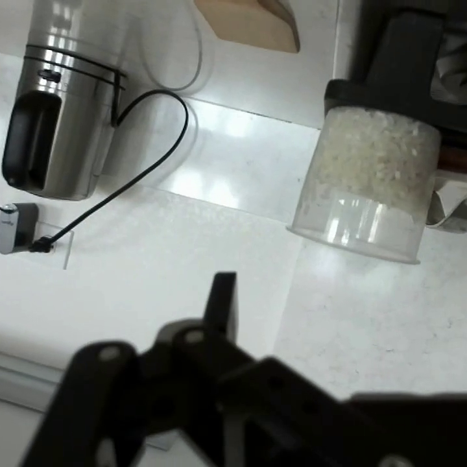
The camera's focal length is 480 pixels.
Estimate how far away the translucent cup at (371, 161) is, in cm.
21.3
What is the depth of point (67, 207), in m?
0.797
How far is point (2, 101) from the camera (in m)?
0.787
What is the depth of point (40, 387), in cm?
77.0
